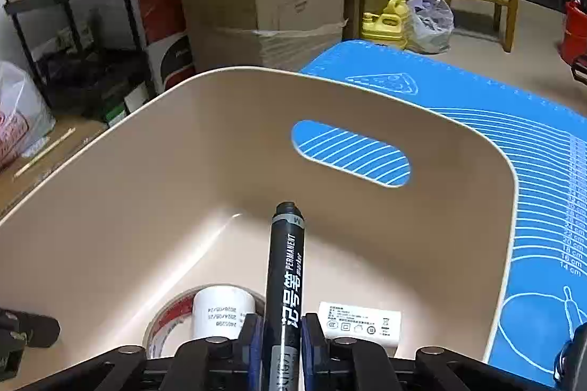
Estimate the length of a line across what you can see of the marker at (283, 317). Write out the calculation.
Real span ≈ 1.2 cm
Edges: (265, 317), (300, 318)
Span in pixels = sqrt((300 - 265)^2 + (318 - 317)^2) = 35 px
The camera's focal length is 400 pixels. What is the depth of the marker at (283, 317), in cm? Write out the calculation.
Distance from the camera = focal length * real span / span in pixels = 400 * 1.2 / 35 = 13.7 cm
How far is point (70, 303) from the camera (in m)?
0.21
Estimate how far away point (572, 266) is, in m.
0.26
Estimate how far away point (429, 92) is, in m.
0.43
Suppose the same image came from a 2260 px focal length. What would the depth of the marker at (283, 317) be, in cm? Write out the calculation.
Distance from the camera = focal length * real span / span in pixels = 2260 * 1.2 / 35 = 77.5 cm
